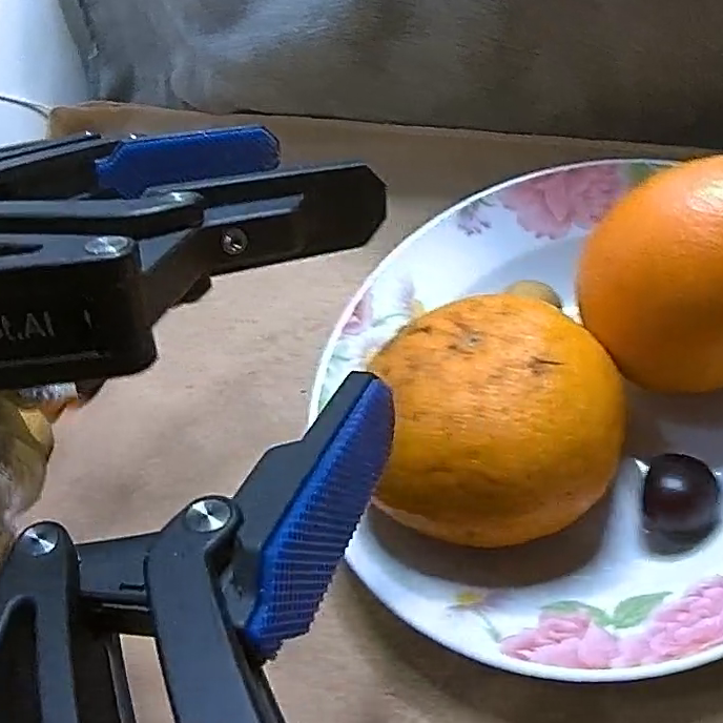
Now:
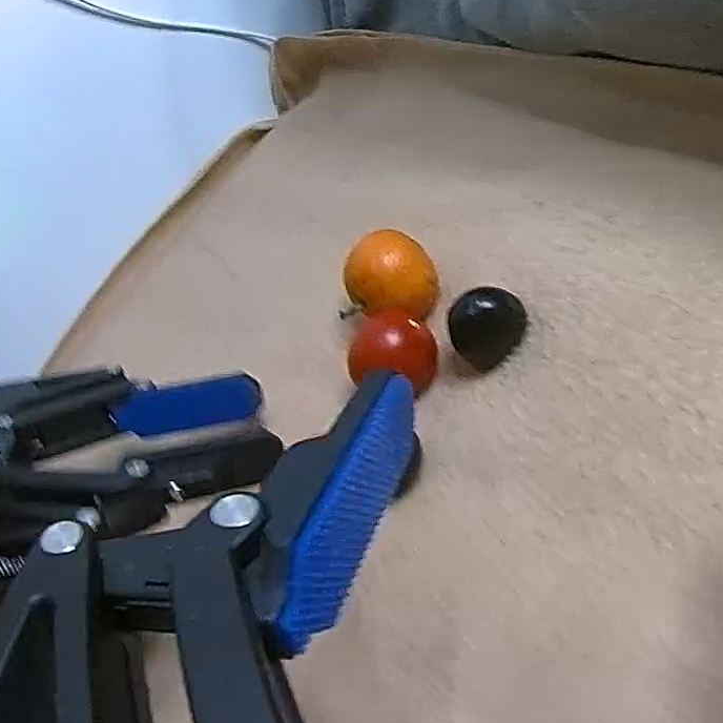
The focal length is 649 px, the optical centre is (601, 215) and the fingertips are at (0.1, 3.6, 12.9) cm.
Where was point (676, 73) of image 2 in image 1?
[285, 118]
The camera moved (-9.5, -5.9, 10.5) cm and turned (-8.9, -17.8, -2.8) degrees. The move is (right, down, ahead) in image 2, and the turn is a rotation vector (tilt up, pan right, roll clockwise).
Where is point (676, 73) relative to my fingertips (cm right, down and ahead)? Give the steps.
Match in image 1: (285, 118)
Lens distortion: too large to triangulate
Estimated depth ≈ 25.3 cm
Right of the camera ≈ 3.0 cm
Down from the camera ≈ -5.7 cm
From the fingertips = (right, down, depth) - fingertips = (3.0, -5.7, 25.3) - (0.1, 3.6, 12.9) = (2.9, -9.3, 12.4) cm
Would closing now pinch that exact spot? no
